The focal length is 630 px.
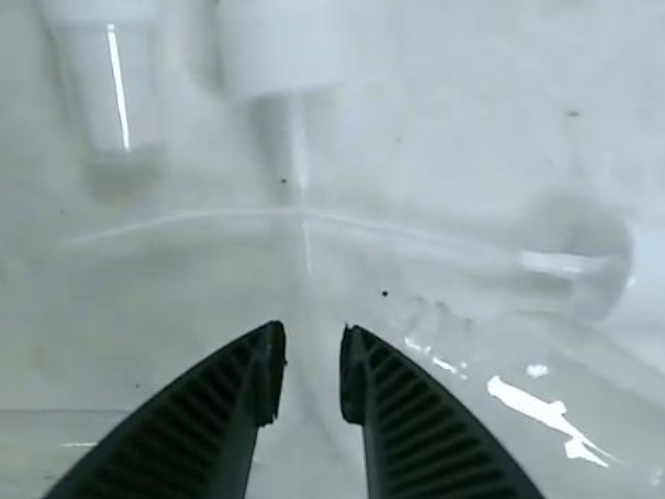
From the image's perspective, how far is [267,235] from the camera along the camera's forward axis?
0.140 m

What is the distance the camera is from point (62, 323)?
5.80 inches

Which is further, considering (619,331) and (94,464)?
(619,331)

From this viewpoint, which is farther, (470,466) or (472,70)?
(472,70)

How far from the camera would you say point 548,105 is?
0.434 ft

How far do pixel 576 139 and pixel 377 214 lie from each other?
0.044m

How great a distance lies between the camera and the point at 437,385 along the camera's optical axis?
113mm

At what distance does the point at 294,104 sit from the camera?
0.133 metres

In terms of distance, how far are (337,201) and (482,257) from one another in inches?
1.37

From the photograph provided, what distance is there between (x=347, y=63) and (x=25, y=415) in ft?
0.374

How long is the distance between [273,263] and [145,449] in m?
0.056

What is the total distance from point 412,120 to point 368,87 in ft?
0.038

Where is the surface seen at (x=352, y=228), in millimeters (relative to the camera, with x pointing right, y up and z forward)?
(4, 5, 140)

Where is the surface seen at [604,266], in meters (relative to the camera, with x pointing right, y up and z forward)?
(0.059, -0.004, 0.137)

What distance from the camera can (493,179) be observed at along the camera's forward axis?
0.136 meters

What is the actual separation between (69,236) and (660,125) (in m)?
0.129

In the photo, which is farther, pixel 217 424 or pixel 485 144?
pixel 485 144

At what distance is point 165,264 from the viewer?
143 mm

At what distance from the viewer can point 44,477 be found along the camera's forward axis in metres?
0.159

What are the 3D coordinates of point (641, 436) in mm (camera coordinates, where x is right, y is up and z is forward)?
(74, -45, 150)

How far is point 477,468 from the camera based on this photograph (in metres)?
0.092
